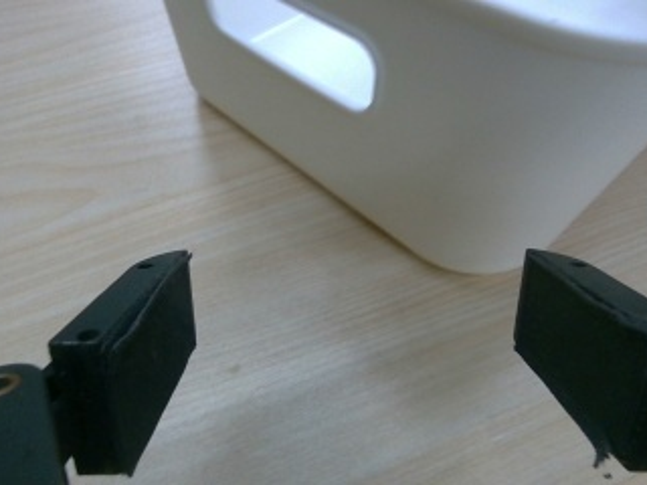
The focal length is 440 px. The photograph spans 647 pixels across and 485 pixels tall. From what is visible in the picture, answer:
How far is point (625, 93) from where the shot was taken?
94mm

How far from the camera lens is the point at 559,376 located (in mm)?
85

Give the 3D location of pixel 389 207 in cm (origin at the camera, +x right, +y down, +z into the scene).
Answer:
(2.3, -1.3, 15.6)

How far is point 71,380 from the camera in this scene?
6.4cm

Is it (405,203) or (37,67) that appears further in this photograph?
(37,67)

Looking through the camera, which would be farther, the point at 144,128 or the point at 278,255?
the point at 144,128

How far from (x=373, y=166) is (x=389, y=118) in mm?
23

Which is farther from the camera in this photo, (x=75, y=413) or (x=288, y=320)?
(x=288, y=320)

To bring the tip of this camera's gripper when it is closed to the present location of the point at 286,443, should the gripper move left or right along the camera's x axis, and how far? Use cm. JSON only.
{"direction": "left", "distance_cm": 2.0}

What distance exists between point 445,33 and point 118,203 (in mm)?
137

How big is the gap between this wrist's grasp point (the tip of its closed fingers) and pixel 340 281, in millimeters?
44

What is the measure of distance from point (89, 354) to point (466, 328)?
0.12m

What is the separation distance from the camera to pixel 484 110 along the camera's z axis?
4.10 inches

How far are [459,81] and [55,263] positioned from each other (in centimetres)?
14.7

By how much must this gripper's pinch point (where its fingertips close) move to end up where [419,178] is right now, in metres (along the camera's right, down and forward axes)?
(0.020, -0.027, 0.022)

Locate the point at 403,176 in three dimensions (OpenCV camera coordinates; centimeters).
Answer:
(2.5, -2.1, 14.0)

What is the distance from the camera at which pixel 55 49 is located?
233mm

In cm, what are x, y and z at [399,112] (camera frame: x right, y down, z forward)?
(2.1, -3.6, 12.2)

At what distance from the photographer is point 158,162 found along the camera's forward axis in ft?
0.61

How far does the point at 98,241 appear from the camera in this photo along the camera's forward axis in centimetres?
16.3

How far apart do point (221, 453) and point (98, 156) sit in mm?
135

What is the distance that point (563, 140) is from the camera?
10.6 centimetres

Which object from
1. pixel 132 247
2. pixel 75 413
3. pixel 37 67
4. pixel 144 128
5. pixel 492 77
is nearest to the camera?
pixel 75 413

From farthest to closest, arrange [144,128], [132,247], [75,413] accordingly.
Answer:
[144,128] → [132,247] → [75,413]

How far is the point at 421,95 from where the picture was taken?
0.374ft

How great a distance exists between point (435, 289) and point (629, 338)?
8.9cm

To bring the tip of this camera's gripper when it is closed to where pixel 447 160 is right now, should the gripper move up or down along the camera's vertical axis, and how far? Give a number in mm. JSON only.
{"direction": "up", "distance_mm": 30}
